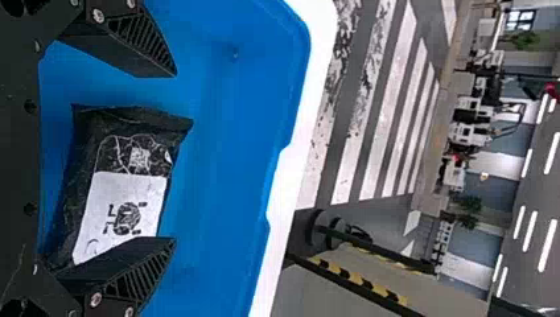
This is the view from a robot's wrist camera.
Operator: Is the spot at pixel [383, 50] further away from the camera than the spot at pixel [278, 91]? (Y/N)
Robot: Y
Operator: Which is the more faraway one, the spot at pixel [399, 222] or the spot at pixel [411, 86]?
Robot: the spot at pixel [399, 222]
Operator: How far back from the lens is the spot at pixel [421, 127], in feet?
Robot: ~17.2 ft
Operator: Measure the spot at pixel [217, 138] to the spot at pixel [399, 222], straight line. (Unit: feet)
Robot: ~19.2 ft
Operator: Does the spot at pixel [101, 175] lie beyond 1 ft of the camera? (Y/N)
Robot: N
